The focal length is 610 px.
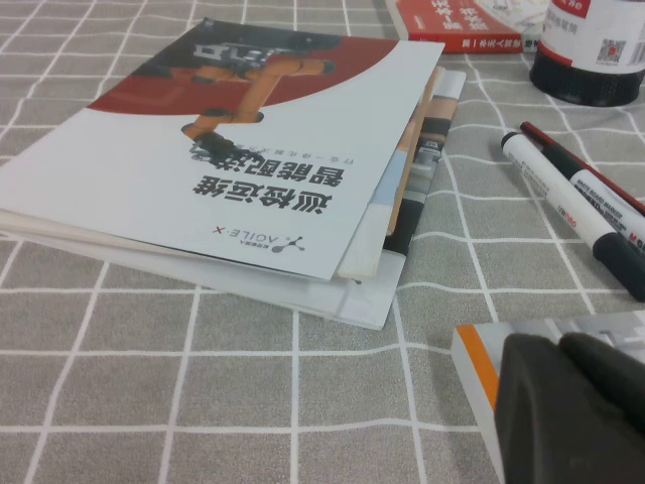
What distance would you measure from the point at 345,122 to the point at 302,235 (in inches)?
4.66

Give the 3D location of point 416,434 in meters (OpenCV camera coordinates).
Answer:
(0.040, 0.073, 0.244)

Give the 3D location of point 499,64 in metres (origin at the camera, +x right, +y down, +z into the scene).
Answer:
(0.149, -0.152, 0.501)

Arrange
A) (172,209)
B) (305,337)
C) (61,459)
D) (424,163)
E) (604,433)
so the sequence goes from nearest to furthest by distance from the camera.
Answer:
(604,433), (61,459), (305,337), (172,209), (424,163)

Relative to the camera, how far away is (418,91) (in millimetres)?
427

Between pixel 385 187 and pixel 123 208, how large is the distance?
0.143 metres

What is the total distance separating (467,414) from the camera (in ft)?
0.825

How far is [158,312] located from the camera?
11.45 inches

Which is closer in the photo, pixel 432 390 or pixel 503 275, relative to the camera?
pixel 432 390

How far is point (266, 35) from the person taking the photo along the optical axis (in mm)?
502

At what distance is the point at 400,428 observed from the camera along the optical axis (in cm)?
24.6

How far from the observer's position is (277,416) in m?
0.249

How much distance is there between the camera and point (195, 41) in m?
0.495

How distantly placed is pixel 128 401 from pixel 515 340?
18.8 centimetres

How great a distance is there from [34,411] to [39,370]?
21 millimetres

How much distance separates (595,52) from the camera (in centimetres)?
42.9

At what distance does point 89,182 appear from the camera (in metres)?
0.347

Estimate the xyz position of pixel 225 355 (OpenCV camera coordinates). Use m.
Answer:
(-0.040, 0.047, 0.272)

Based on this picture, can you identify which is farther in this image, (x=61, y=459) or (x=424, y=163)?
(x=424, y=163)

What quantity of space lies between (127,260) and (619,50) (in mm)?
355

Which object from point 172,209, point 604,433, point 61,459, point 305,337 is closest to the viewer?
point 604,433

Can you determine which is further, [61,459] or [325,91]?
[325,91]

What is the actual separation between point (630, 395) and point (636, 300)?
0.785ft
